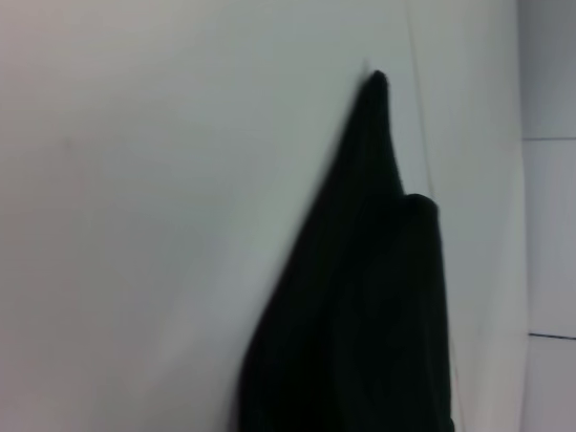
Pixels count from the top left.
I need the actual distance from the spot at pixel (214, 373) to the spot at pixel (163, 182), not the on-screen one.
5.4 cm
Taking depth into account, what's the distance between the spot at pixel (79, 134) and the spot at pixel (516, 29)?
87.8 cm
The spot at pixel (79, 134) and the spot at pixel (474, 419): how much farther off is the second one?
48.2 cm
